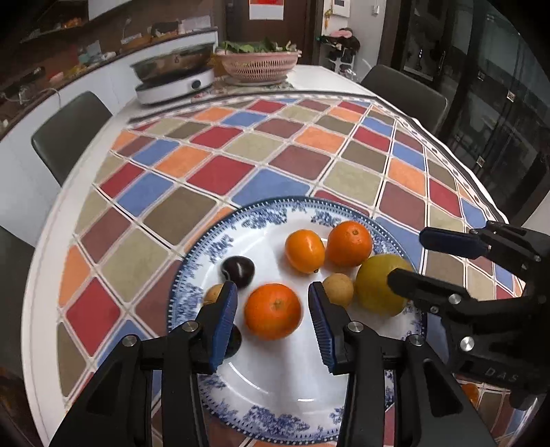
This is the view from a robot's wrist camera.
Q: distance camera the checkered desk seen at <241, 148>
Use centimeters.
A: 28.8 centimeters from the camera.
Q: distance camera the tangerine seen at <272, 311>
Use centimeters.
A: 11.4 centimeters from the camera.
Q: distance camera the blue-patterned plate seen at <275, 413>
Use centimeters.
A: 10.6 centimeters from the camera.
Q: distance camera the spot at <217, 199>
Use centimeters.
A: 22.8 centimeters from the camera.
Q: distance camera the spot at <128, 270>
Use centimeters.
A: 17.4 centimeters from the camera.
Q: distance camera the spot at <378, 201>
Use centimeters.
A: 23.2 centimeters from the camera.
